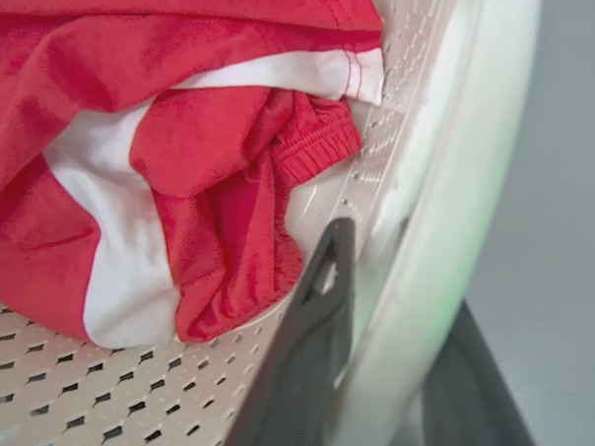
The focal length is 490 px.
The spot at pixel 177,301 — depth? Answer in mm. 212
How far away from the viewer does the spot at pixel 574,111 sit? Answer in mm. 321
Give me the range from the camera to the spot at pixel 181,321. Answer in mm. 211
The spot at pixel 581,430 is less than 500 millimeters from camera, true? Yes
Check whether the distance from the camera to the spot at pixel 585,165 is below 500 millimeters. Yes
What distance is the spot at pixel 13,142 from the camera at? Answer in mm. 188
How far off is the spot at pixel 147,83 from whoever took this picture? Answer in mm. 193
